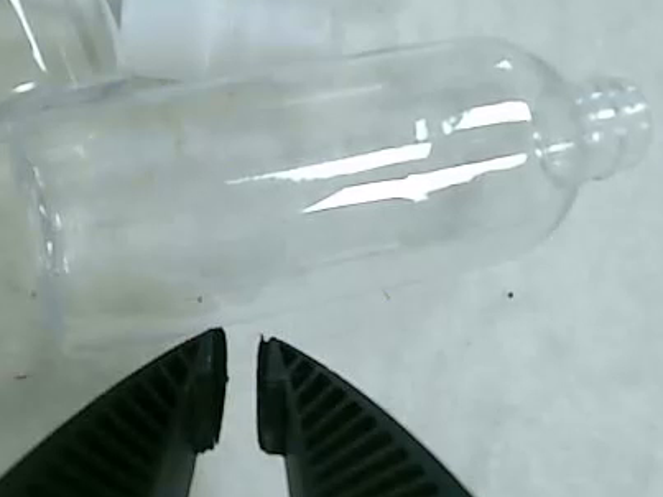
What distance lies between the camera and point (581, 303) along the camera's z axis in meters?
0.19

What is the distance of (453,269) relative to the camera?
0.606ft

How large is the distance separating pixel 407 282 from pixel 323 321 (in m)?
0.02

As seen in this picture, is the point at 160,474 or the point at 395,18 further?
the point at 395,18

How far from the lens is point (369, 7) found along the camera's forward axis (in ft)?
0.62

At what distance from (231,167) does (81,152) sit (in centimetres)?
3.3

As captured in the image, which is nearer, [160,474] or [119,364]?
[160,474]

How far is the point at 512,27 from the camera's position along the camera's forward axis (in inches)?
7.84

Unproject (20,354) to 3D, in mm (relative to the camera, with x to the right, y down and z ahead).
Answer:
(-65, 22, 152)

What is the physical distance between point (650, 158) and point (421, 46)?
0.222 ft

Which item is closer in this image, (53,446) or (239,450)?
(53,446)

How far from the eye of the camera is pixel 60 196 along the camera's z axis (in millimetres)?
158

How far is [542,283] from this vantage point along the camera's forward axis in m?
0.19

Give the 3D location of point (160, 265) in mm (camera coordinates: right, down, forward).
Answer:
(-38, 4, 162)

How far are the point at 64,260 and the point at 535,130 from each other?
11.8 centimetres

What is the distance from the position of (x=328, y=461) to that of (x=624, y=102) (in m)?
0.14

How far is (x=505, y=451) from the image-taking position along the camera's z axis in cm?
18.1

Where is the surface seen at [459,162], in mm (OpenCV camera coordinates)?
(31, -21, 183)

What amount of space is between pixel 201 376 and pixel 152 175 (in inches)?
2.21

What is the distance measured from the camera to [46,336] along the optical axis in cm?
15.4

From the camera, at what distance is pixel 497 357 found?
185 millimetres
